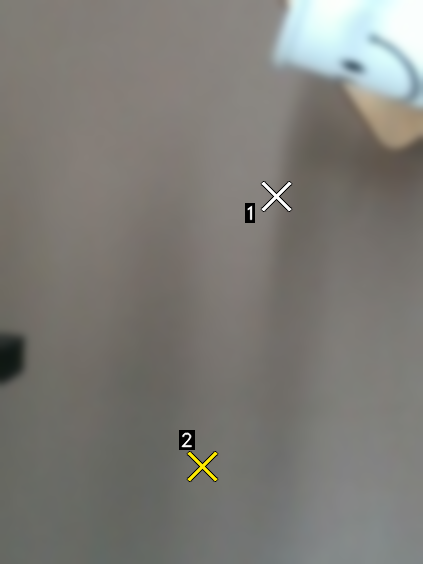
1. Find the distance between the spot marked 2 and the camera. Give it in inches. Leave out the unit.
24
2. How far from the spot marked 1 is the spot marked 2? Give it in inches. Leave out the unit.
8
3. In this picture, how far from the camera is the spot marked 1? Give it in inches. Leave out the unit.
22
